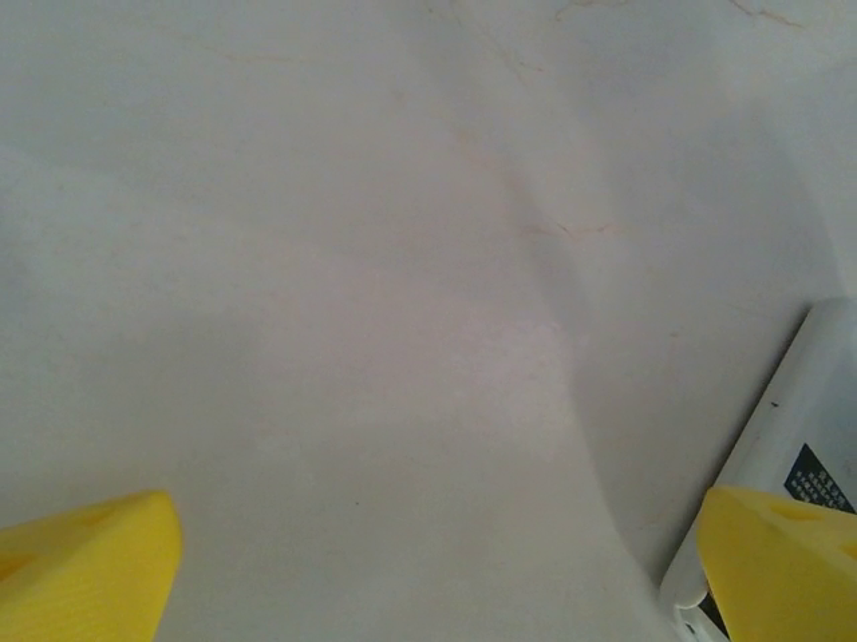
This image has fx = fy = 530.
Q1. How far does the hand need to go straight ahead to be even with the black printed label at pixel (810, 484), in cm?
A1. About 5.5 centimeters.

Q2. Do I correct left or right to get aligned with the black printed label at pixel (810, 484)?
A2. Right.

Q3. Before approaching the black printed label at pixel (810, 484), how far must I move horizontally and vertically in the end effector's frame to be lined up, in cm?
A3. Right: 11.6 centimeters, down: 4.3 centimeters.

